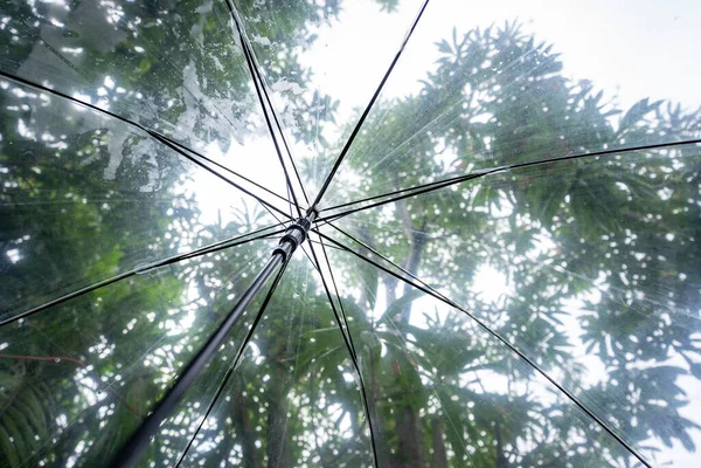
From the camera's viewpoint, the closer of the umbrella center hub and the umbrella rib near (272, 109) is the umbrella center hub.
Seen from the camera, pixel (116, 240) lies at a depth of 57.3 centimetres.
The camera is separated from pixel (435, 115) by 65.1 centimetres.
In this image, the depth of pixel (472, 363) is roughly 65.1 centimetres.
